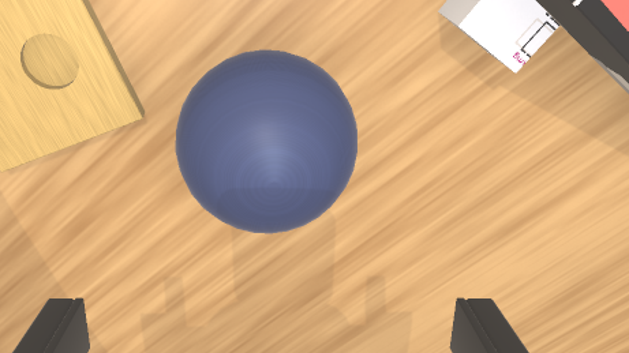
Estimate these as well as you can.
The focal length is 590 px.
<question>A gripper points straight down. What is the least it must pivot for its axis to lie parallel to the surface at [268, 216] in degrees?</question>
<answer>67°</answer>
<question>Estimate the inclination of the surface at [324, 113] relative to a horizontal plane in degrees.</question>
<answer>51°</answer>
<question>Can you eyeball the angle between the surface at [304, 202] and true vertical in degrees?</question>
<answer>65°</answer>
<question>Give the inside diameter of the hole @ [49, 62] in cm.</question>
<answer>2.1 cm</answer>
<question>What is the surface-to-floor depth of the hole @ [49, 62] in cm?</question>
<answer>0.4 cm</answer>
